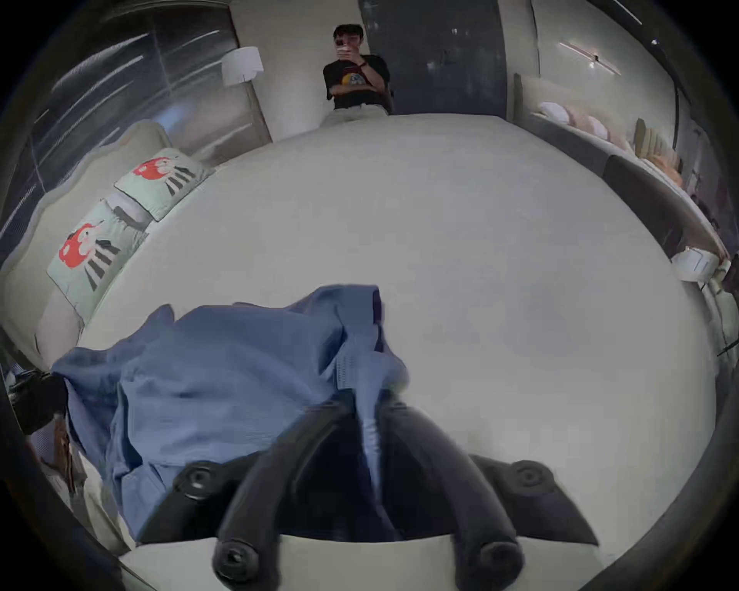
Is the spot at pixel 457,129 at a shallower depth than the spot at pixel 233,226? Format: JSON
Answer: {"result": false}
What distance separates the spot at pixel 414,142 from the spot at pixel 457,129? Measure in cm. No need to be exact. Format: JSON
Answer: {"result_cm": 22}
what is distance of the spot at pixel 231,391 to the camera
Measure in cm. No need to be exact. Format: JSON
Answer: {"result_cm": 11}
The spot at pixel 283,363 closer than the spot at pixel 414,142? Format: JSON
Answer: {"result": true}
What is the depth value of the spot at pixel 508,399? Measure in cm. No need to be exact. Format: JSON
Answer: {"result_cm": 11}
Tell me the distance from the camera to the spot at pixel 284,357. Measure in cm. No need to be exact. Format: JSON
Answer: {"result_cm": 12}
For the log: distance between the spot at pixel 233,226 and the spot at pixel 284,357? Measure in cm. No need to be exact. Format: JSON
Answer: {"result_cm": 30}
